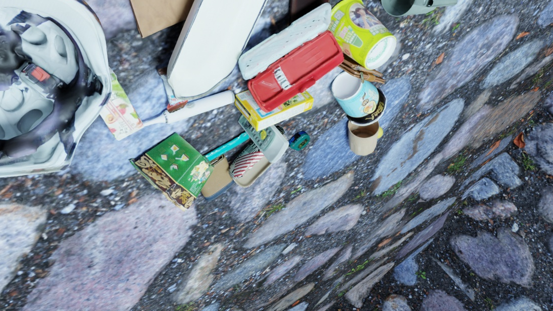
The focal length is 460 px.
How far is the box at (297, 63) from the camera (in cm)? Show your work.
Edge pixels: (247, 88), (333, 34)
Actual size ≈ 18.9 cm
Apparent size = sqrt((333 - 247)^2 + (88 - 34)^2) = 102 px
Depth = focal length * actual size / apparent size = 460 * 18.9 / 102 = 85.2 cm
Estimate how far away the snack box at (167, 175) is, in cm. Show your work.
Edge pixels: (131, 159), (188, 208)
Actual size ≈ 14.7 cm
Apparent size = sqrt((188 - 131)^2 + (208 - 159)^2) = 75 px
Depth = focal length * actual size / apparent size = 460 * 14.7 / 75 = 90.2 cm
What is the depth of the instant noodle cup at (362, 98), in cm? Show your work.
Edge pixels: (342, 72), (375, 121)
Actual size ≈ 14.4 cm
Apparent size = sqrt((375 - 342)^2 + (121 - 72)^2) = 59 px
Depth = focal length * actual size / apparent size = 460 * 14.4 / 59 = 112.3 cm
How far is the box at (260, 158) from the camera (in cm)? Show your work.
Edge pixels: (233, 179), (284, 133)
Actual size ≈ 15.8 cm
Apparent size = sqrt((284 - 233)^2 + (179 - 133)^2) = 69 px
Depth = focal length * actual size / apparent size = 460 * 15.8 / 69 = 105.3 cm
